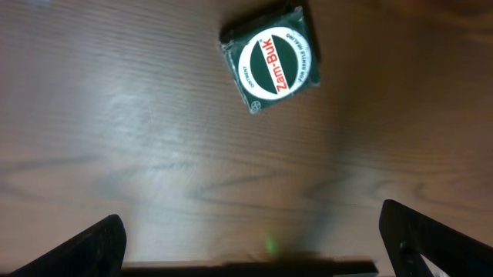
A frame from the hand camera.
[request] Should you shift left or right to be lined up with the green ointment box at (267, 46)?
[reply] right
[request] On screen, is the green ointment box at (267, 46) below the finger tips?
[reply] no
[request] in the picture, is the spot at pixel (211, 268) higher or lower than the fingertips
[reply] lower
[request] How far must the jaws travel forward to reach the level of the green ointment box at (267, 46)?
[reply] approximately 118 mm
